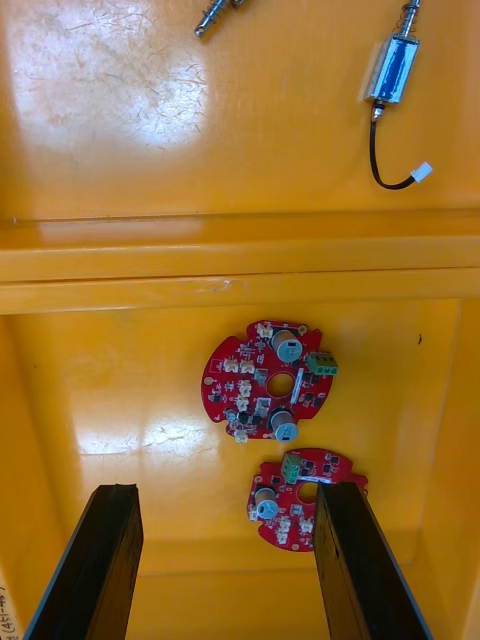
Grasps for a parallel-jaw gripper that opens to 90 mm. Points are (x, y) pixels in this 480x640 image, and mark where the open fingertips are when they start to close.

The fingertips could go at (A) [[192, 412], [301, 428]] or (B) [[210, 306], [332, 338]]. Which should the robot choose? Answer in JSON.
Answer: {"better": "A", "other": "slips"}

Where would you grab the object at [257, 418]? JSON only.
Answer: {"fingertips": [[189, 407], [304, 426]]}

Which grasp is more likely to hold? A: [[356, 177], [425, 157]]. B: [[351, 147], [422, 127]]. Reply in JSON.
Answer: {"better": "A", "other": "slips"}

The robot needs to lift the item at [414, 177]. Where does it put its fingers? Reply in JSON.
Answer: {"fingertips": [[358, 169], [424, 156]]}

